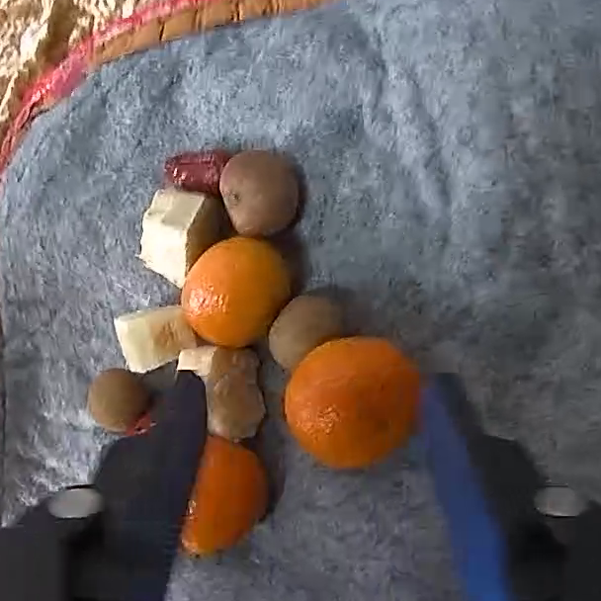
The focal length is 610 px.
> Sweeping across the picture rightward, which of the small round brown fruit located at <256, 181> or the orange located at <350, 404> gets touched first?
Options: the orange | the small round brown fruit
the small round brown fruit
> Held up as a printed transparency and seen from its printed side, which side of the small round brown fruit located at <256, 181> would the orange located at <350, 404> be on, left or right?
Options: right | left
right
